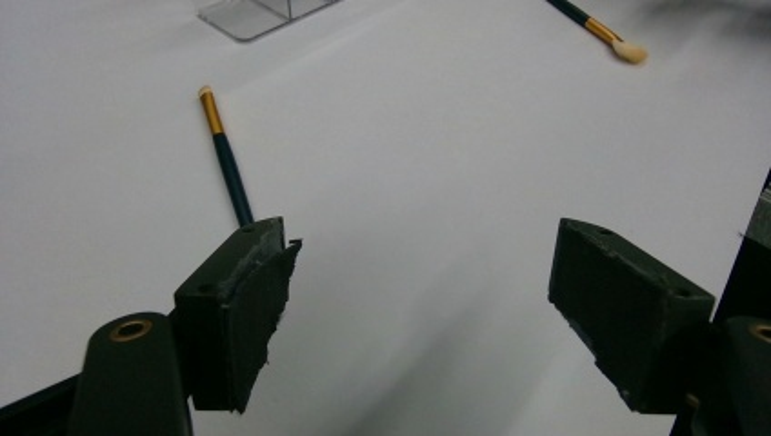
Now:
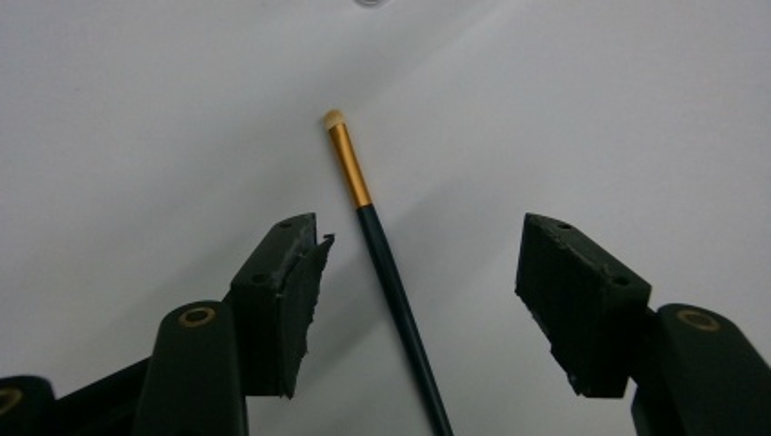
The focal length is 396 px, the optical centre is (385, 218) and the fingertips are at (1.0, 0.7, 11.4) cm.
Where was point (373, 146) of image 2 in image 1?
[234, 107]
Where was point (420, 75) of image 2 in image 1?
[276, 72]
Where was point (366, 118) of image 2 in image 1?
[232, 97]
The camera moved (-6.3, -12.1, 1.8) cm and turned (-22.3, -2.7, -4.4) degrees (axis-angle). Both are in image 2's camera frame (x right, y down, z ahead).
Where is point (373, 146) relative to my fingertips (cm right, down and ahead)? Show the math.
Same point in image 1: (234, 107)
Lens distortion: small
With the camera's turn undone = (234, 107) rotated by (22.3, 2.7, 4.4) degrees = (241, -101)
Disparity in y = -101 - 146 = -247 px
Pixels from centre = -101 - 218 = -319 px
Depth = (focal length × move down - pixels from centre × move ahead) / disparity = (396 × (-12.1) - (-319) × 1.8) / (-247) = (-4791.6 - (-574.2)) / (-247) = -4217.4 / (-247) = 17.1 cm
Right of the camera = (x - centre x) × depth / focal length = (373 - 385) × 17.1 / 396 = -0.5 cm
Down from the camera = (y - centre y) × depth / focal length = (146 - 218) × 17.1 / 396 = -3.1 cm
Offset = (right, down, depth) - fingertips = (-0.5, -3.1, 17.1) - (1.0, 0.7, 11.4) = (-1.5, -3.8, 5.7) cm
Between the fingers? no
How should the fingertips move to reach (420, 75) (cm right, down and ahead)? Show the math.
Same point in image 1: (276, 72)
Lens distortion: small
With the camera's turn undone = (276, 72) rotated by (22.3, 2.7, 4.4) degrees = (290, -152)
Disparity in y = -152 - 75 = -227 px
Pixels from centre = -152 - 218 = -370 px
Depth = (focal length × move down - pixels from centre × move ahead) / disparity = (396 × (-12.1) - (-370) × 1.8) / (-227) = (-4791.6 - (-666)) / (-227) = -4125.6 / (-227) = 18.2 cm
Right of the camera = (x - centre x) × depth / focal length = (420 - 385) × 18.2 / 396 = 1.6 cm
Down from the camera = (y - centre y) × depth / focal length = (75 - 218) × 18.2 / 396 = -6.6 cm
Offset = (right, down, depth) - fingertips = (1.6, -6.6, 18.2) - (1.0, 0.7, 11.4) = (0.6, -7.3, 6.8) cm
Between the fingers? no
